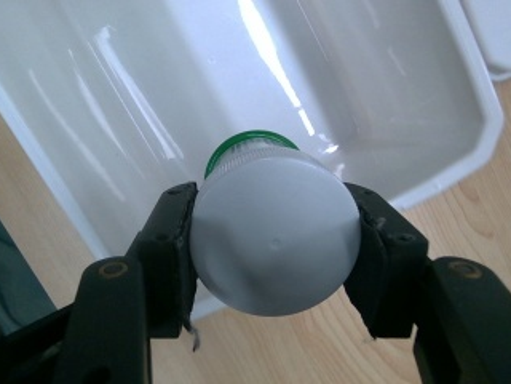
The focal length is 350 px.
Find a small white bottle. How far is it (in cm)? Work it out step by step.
Position in the image: (275, 229)
Edges: (197, 200), (357, 256)
Size in pixels = sqrt((357 - 197)**2 + (256 - 200)**2) = 170 px
Real size ~ 4.1 cm
Depth = focal length * real size / size in pixels = 350 * 4.1 / 170 = 8.4 cm
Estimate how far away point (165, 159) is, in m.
0.266
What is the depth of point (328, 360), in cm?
29.7
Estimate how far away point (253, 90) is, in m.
0.258
